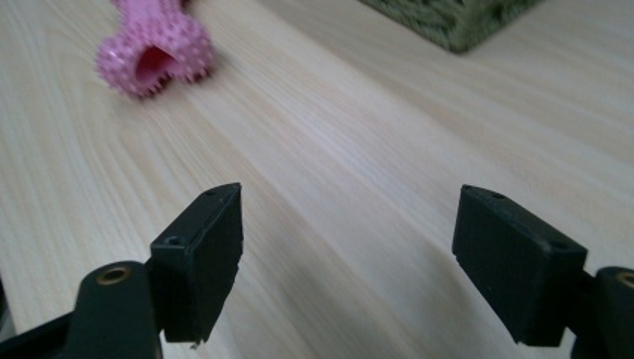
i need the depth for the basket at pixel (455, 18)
15.1 cm.
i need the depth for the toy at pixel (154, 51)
17.0 cm.
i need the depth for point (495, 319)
10.2 cm.
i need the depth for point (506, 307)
7.3 cm.
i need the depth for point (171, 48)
15.7 cm.
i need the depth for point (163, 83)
18.4 cm.
